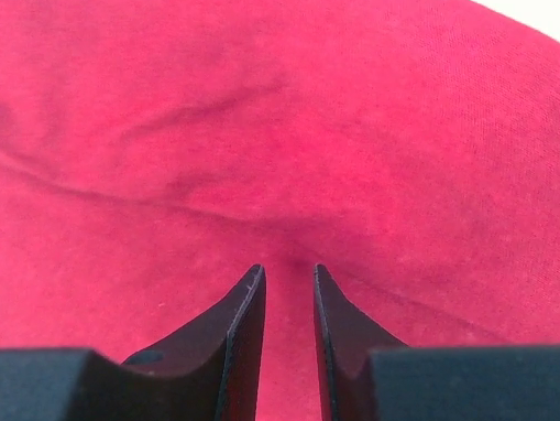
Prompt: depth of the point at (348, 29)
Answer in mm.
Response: I'd say 152 millimeters.

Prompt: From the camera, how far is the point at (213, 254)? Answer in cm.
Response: Roughly 17.5 centimeters.

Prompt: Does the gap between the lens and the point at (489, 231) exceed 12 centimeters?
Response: yes

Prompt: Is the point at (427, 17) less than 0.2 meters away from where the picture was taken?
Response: yes

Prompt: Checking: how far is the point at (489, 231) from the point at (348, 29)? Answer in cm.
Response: approx 9.1 centimeters

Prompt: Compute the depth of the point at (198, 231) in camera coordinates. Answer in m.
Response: I'd estimate 0.174 meters.

